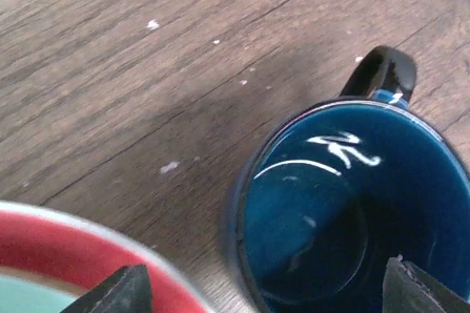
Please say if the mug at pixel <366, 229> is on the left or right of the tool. right
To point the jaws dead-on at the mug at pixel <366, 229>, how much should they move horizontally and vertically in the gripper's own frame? 0.050 metres to the right, then 0.056 metres down
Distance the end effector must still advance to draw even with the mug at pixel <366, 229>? 0.095 metres
